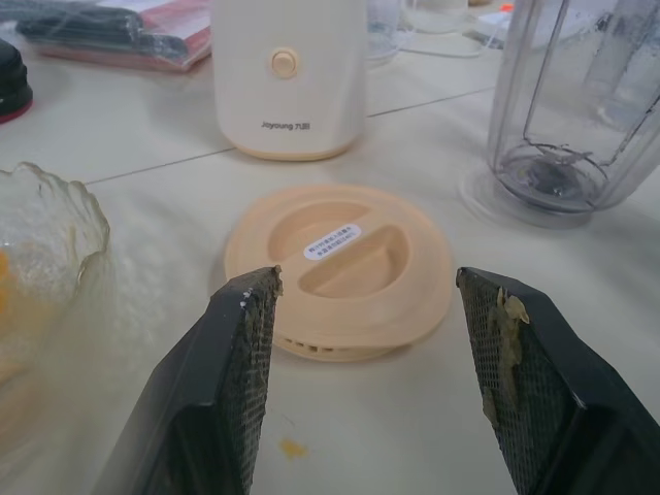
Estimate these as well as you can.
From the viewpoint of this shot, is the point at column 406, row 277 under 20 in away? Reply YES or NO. YES
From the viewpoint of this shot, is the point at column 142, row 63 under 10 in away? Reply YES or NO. NO
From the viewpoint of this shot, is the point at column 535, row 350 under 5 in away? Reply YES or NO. YES
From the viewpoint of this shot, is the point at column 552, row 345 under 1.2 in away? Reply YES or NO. NO
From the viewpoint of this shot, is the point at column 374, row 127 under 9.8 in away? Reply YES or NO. NO
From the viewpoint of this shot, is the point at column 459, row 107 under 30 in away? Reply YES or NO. YES
